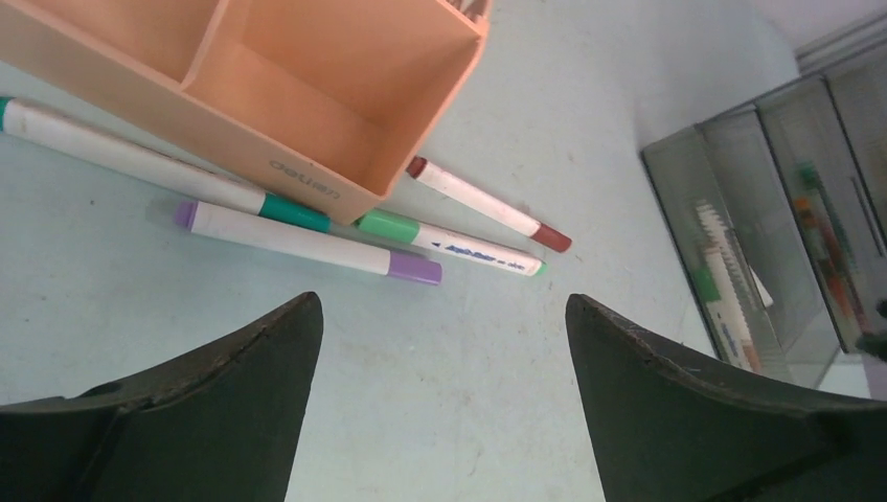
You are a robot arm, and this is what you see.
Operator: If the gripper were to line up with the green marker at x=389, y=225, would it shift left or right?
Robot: Left
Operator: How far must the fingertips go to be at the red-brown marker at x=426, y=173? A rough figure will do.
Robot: 11 cm
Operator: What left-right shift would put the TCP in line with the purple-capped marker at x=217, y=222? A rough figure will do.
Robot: Left by 9 cm
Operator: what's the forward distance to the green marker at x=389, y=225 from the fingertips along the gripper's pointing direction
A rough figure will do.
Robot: 7 cm
